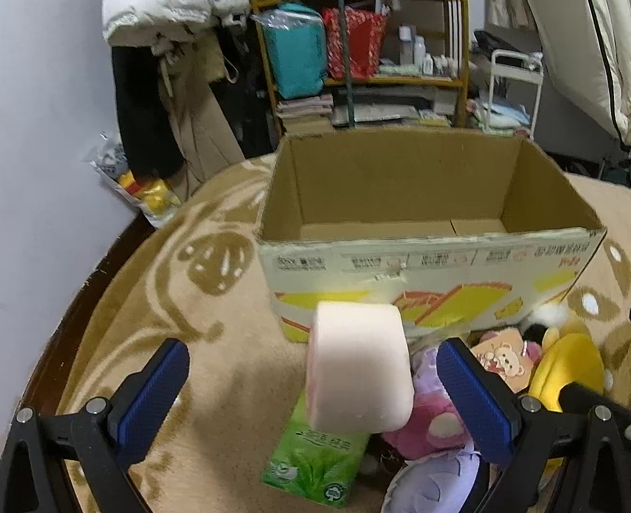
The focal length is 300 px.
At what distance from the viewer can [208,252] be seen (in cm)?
34.5

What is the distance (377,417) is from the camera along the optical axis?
127mm

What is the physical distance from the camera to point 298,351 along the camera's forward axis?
232mm

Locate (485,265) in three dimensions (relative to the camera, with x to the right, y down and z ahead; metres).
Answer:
(0.101, 0.005, 0.158)

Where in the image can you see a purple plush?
[429,487]

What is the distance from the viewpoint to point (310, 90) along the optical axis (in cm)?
88.4

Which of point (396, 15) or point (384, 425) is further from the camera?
point (396, 15)

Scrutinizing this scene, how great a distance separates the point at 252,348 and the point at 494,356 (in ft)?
0.605

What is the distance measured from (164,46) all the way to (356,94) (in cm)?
66.4

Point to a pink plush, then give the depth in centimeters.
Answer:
(424, 419), 14.7 centimeters

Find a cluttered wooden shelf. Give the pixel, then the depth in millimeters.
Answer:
[366,34], 748 millimeters

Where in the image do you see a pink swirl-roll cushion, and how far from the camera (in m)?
(358, 366), 0.142 m

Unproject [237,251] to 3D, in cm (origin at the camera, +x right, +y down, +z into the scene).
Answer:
(-9.0, -0.5, 33.7)

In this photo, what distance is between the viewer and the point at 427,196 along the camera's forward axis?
290mm

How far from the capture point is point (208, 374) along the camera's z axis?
8.92 inches

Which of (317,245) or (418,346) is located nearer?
(317,245)

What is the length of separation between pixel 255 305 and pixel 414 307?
14.7 cm

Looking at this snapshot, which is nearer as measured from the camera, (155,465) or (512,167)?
(155,465)

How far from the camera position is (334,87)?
0.912 meters

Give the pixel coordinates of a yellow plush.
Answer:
[565,366]

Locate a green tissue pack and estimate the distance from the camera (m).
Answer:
(317, 462), 0.148 m

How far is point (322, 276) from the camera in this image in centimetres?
16.7

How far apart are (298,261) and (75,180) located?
1.043 m
